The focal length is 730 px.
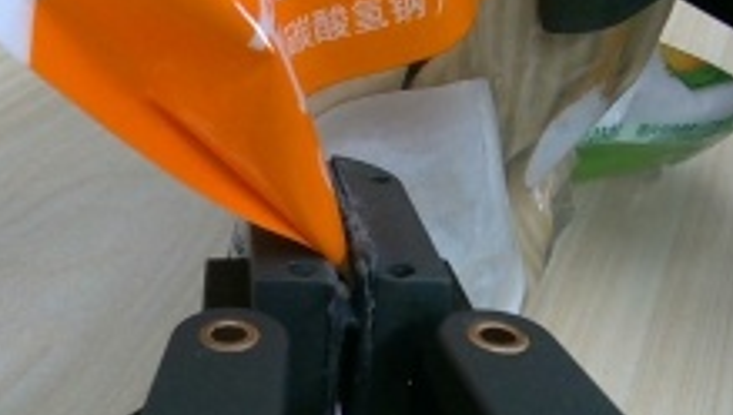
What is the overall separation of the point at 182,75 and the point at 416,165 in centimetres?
6.0

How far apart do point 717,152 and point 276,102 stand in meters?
0.272

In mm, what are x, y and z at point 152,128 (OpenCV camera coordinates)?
(-23, -8, 75)

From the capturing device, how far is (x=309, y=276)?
0.082 meters

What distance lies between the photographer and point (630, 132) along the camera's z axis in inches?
8.83

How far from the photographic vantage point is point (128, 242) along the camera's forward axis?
0.588ft

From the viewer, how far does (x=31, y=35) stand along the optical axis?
6.5 centimetres

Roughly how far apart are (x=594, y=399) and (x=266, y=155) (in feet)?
0.132

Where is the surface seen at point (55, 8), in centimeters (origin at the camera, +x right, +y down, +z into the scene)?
(-2.9, -1.9, 6.5)

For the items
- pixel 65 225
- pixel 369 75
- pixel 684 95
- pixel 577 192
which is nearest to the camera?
pixel 369 75

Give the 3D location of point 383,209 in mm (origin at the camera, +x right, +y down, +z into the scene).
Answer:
(2, 0, 97)

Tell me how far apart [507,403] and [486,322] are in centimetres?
1.4

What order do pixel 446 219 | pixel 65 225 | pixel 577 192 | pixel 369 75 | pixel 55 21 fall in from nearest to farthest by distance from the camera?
pixel 55 21
pixel 369 75
pixel 446 219
pixel 65 225
pixel 577 192

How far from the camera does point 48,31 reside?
6.6 centimetres

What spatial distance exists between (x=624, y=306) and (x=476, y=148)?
5.02 inches

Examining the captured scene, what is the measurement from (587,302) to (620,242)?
1.30 inches

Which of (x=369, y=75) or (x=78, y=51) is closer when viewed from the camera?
(x=78, y=51)

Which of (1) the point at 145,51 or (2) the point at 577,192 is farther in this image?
(2) the point at 577,192

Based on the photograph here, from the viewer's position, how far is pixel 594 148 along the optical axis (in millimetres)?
218

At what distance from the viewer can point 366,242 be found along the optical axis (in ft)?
0.291

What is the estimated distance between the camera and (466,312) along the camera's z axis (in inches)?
3.13

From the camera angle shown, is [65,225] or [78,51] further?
[65,225]

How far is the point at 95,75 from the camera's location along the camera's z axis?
2.75 inches
